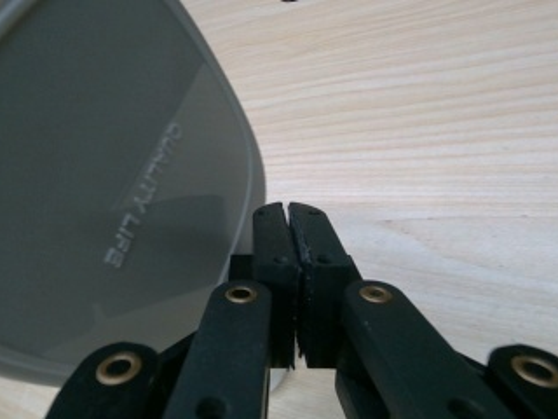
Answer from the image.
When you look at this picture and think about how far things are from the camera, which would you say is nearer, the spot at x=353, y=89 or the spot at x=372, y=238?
The spot at x=372, y=238.
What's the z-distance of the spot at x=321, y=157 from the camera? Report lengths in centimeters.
~24.8 centimetres.
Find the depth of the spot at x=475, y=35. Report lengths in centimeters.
~24.8 centimetres.
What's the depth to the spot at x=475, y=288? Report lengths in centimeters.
~17.5 centimetres.
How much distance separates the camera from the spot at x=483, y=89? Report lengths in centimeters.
~22.6 centimetres.
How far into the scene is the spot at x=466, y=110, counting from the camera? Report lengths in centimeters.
~22.3 centimetres.
